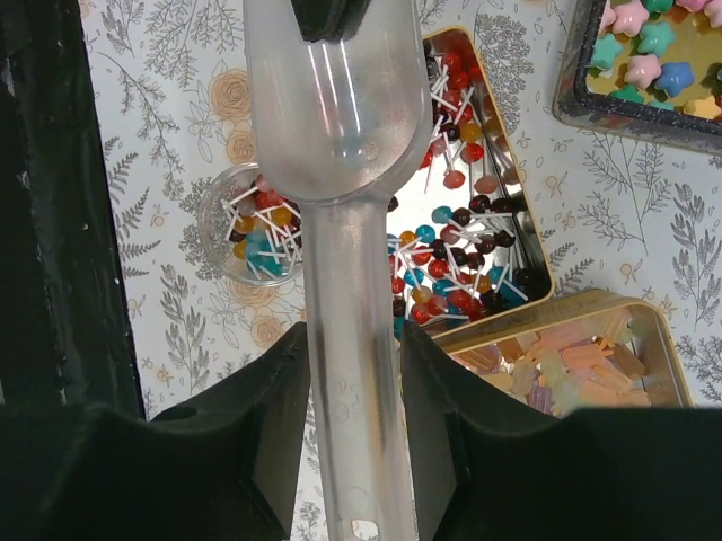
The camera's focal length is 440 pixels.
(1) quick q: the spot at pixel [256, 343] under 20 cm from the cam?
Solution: No.
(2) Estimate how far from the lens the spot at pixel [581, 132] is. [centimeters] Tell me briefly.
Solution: 32.9 cm or so.
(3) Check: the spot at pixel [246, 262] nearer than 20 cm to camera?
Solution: No.
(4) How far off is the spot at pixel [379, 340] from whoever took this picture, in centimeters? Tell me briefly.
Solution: Approximately 14.1 cm.
